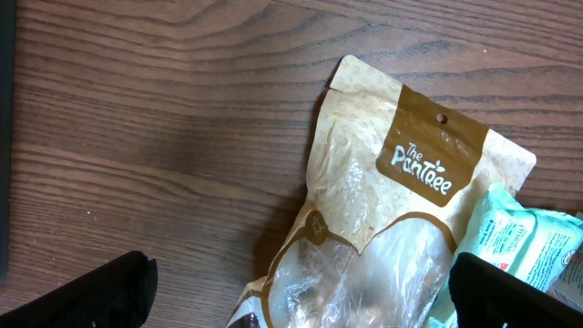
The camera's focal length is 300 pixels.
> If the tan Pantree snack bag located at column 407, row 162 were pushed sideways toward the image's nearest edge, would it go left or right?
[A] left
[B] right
[B] right
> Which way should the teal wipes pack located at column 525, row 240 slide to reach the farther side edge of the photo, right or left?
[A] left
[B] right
[A] left
